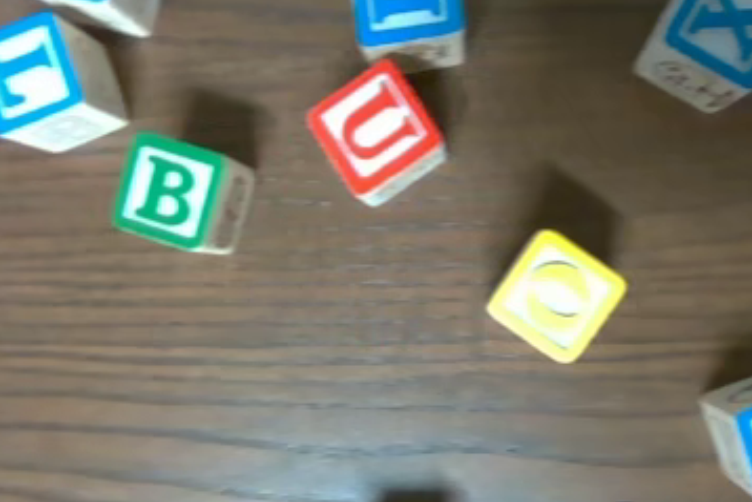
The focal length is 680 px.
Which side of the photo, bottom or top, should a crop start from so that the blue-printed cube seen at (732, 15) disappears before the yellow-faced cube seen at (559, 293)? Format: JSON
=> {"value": "top"}
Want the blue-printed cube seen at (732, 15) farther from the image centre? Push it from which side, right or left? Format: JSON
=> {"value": "left"}
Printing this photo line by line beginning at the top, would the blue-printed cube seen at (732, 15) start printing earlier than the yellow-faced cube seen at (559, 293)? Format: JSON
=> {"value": "yes"}
